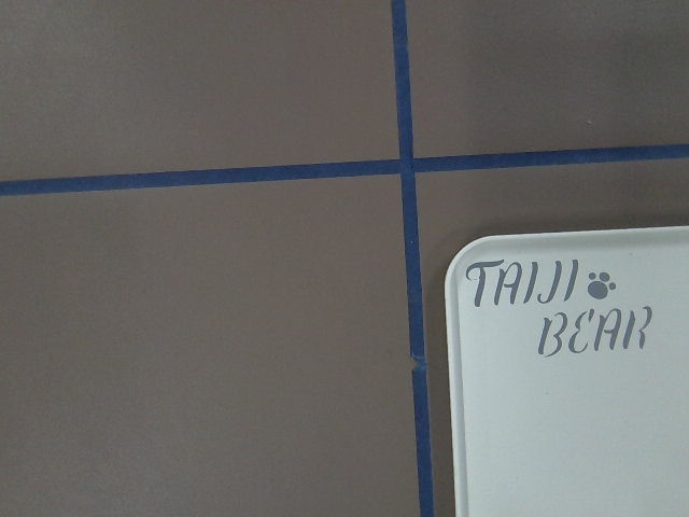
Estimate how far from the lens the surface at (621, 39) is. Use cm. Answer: 34.5 centimetres
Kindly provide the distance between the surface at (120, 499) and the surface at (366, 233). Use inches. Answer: 9.9 inches
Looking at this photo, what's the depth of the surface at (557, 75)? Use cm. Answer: 34.5 centimetres
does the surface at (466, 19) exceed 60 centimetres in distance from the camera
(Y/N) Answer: N
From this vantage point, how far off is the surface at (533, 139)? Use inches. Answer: 13.6 inches
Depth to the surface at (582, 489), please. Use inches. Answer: 13.8 inches
